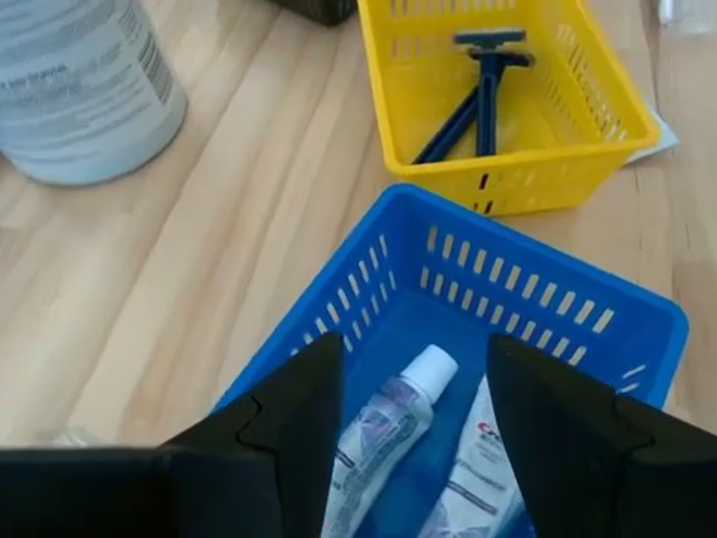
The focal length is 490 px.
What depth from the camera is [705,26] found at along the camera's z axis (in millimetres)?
313

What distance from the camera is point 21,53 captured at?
21.1cm

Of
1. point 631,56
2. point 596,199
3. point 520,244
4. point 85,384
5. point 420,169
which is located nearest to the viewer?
point 520,244

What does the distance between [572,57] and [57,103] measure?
256 mm

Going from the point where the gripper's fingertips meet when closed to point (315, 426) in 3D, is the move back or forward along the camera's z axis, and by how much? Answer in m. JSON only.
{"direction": "back", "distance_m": 0.030}

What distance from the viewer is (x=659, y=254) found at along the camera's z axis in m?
0.227

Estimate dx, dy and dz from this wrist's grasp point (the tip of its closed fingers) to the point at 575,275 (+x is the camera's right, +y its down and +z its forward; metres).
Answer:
(0.062, -0.018, 0.056)

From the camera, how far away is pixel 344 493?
16.4 cm

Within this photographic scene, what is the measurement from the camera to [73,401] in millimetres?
213

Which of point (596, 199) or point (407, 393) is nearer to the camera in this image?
point (407, 393)

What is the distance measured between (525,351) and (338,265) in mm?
91

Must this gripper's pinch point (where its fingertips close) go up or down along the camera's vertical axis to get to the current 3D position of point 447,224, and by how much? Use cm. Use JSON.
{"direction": "up", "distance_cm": 3.7}

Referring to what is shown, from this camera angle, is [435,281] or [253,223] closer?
[435,281]

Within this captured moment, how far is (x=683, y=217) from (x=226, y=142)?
252 millimetres

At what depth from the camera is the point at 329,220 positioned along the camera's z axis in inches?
9.98

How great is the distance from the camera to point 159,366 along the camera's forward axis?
218 millimetres

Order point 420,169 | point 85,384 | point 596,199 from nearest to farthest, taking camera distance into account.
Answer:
1. point 420,169
2. point 85,384
3. point 596,199

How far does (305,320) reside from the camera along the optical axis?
0.166 metres

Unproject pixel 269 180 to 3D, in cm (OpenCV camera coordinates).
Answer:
(-4.9, -4.9, 27.1)

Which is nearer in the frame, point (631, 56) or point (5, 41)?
point (5, 41)

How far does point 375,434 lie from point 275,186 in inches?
5.99

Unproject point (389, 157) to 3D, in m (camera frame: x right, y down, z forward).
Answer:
(0.012, -0.045, 0.195)

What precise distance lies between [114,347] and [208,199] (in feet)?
0.297

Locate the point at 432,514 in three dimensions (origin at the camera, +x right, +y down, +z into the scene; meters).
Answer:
(0.025, 0.083, 0.161)

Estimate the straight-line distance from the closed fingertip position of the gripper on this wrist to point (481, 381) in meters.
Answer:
0.092

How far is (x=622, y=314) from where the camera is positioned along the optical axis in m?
0.163

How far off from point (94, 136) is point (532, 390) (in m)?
0.256
